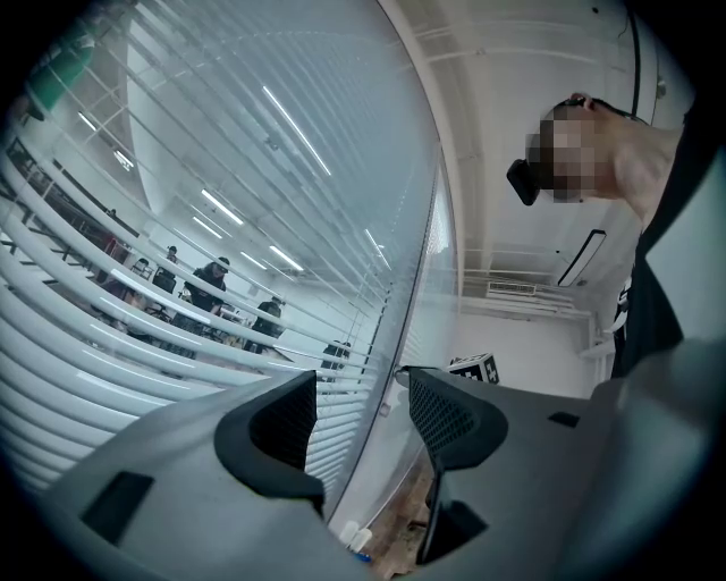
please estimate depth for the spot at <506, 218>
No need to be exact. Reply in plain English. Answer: The spot at <506, 218> has a depth from the camera of 6 ft.
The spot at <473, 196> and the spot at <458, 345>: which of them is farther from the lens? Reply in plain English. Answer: Given the spot at <473, 196> and the spot at <458, 345>, the farther one from the lens is the spot at <458, 345>.
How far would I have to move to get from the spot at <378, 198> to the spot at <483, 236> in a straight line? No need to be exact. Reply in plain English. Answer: The straight-line distance between the spot at <378, 198> and the spot at <483, 236> is 9 ft.
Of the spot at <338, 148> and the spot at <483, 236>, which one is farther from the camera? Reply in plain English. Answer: Measured from the camera, the farther of the spot at <483, 236> and the spot at <338, 148> is the spot at <483, 236>.
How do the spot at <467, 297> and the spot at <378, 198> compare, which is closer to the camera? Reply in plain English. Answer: Of the spot at <467, 297> and the spot at <378, 198>, the shallower in depth is the spot at <378, 198>.
